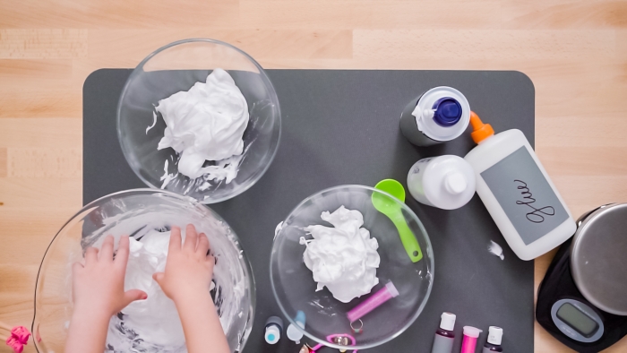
(1) How broad is the glass mixing bowl near [180, 78]?
A: 67 cm
B: 21 cm
C: 31 cm
D: 45 cm
Solution: B
(2) Tell me if the pile of shaving cream in bowl near [206, 127] would slide into a 20 cm opening without touching the sides.
A: Yes
B: No
Solution: A
(3) What is the length of the green measuring spoon at its widest or tallest, whichever is longer?
A: 8 cm
B: 11 cm
Solution: B
